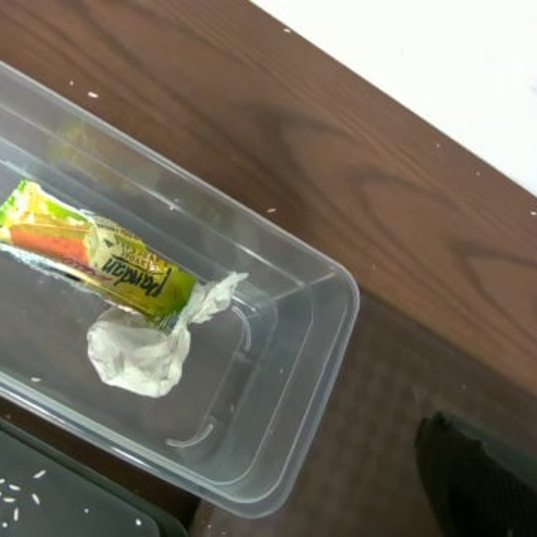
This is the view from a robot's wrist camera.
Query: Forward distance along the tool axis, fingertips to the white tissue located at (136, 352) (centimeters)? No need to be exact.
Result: 16 cm
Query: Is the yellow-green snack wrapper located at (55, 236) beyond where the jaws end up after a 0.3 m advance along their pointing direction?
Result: no
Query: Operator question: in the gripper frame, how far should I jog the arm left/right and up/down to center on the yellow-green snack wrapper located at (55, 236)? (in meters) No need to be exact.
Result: 0.09 m left and 0.04 m down
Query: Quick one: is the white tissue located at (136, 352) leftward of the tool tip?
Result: yes
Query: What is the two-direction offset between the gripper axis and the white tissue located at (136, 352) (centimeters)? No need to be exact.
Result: 4 cm left and 10 cm down
